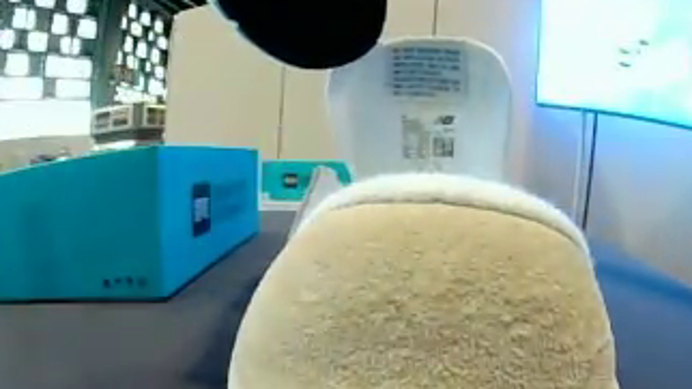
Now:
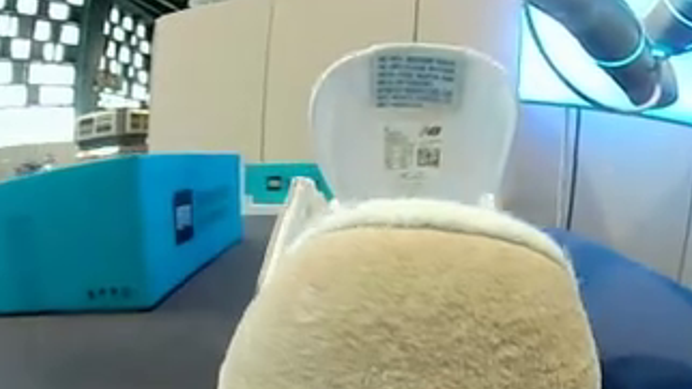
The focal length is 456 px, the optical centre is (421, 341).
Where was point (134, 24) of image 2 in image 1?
[152, 20]
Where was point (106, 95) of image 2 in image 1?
[122, 89]
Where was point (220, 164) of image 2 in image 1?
[238, 158]
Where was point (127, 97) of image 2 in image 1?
[144, 92]
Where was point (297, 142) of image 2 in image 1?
[315, 139]
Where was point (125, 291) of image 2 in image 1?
[141, 281]
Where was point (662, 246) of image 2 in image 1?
[677, 252]
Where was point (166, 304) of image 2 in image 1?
[182, 294]
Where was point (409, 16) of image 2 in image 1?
[428, 15]
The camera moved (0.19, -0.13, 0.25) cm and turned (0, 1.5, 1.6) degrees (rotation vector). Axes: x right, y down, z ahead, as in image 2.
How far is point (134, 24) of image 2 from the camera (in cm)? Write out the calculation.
In image 1: (152, 20)
Lens distortion: too large to triangulate
Depth ≈ 431.9 cm
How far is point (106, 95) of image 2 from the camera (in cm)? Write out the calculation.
In image 1: (122, 89)
Lens distortion: too large to triangulate
Depth ≈ 445.9 cm
